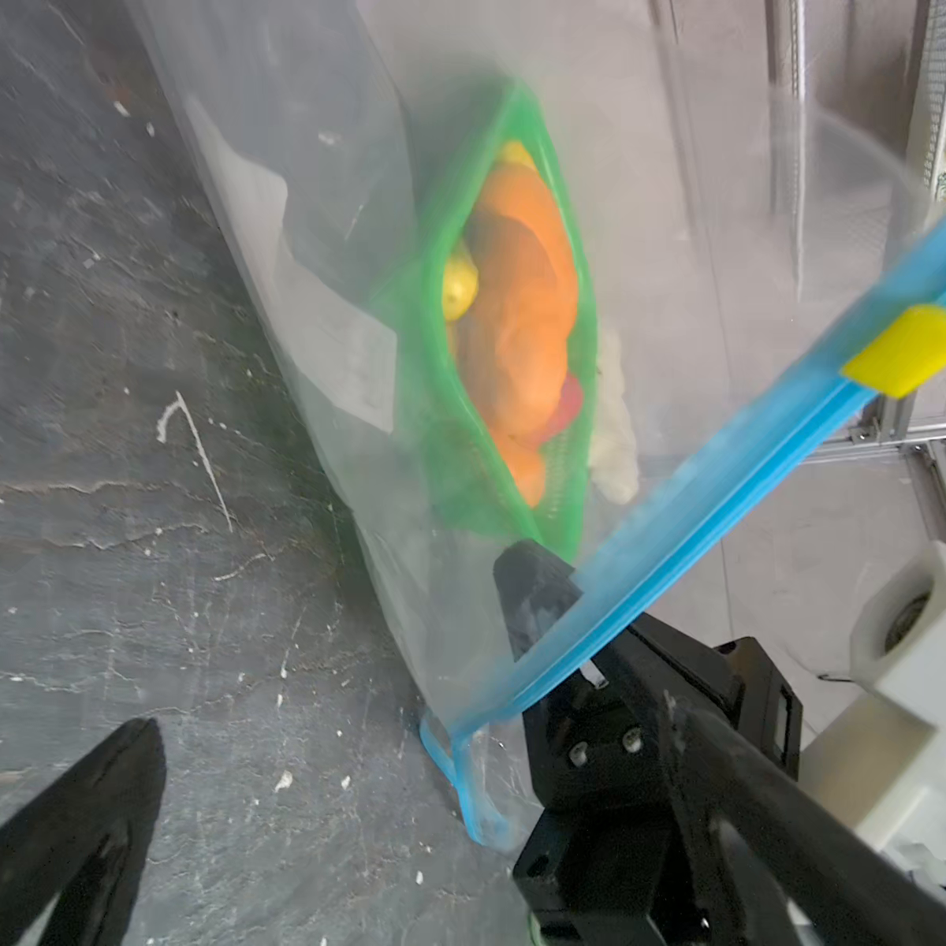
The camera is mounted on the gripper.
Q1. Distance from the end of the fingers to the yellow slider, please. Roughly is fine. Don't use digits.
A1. four inches

